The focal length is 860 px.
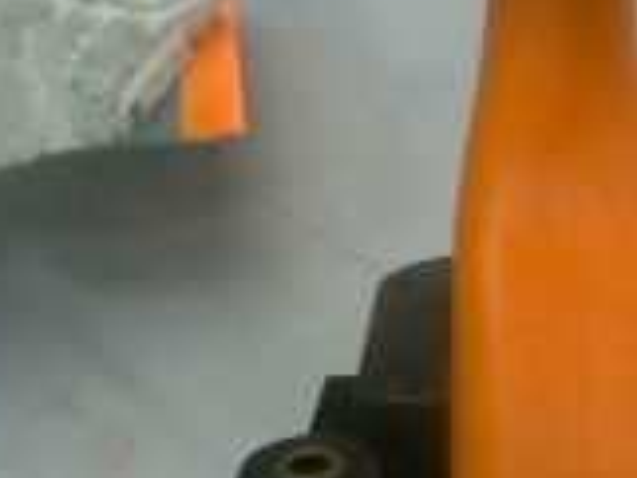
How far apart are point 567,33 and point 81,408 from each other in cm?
22.3

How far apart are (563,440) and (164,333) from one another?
0.745 ft

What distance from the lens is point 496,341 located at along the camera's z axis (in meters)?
0.077

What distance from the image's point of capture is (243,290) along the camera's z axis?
286 millimetres

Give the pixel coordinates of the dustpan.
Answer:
(207, 104)

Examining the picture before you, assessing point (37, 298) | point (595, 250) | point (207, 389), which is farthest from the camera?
point (37, 298)

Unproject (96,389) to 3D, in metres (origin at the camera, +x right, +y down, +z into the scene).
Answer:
(-0.067, 0.047, 0.281)

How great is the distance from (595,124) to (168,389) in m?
0.204

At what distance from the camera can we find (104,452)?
0.263m

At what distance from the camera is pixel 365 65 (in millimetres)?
342

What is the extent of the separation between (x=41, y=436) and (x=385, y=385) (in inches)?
8.76

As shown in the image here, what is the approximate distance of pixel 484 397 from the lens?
0.074 m

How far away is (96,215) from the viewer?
1.122 ft

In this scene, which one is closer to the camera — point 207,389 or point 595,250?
point 595,250

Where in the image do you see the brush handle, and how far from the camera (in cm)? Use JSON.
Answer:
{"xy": [575, 163], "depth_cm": 8.5}

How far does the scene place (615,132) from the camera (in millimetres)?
87

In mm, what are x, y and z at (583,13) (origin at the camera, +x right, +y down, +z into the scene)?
(29, -25, 92)

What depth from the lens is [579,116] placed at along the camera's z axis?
0.088 meters

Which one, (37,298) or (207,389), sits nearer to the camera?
(207,389)
